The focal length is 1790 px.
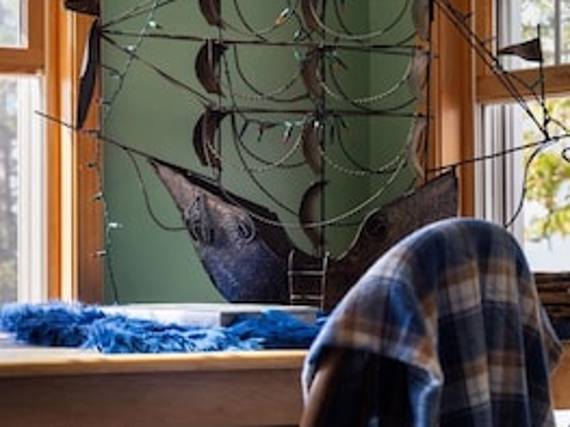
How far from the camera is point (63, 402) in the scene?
8.85ft

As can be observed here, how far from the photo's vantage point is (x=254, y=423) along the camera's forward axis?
2.91m

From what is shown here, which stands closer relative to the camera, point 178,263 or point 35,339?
point 35,339

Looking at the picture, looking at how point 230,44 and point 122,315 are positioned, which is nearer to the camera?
point 122,315

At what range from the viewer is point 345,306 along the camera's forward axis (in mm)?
2350

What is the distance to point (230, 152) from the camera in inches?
163

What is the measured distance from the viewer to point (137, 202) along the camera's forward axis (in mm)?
4012

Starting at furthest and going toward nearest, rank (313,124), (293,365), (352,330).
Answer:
(313,124) > (293,365) > (352,330)

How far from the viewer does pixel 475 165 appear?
4093mm

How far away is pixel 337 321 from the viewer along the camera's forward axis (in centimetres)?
234

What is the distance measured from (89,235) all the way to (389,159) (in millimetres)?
796

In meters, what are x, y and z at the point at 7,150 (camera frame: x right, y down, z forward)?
(-0.63, -0.14, 4.00)

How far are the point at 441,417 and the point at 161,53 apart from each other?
1.83 metres

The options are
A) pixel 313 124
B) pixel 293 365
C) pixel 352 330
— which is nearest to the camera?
pixel 352 330

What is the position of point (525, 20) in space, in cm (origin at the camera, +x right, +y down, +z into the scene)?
(52, -42, 398)

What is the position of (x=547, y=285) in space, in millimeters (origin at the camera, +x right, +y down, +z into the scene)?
(461, 127, 3197)

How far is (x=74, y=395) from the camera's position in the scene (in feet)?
8.88

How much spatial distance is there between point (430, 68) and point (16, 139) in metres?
0.94

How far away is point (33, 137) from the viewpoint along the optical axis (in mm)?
3989

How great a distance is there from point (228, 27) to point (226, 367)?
4.56ft

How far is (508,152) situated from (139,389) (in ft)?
4.17

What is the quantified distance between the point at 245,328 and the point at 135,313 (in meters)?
0.33
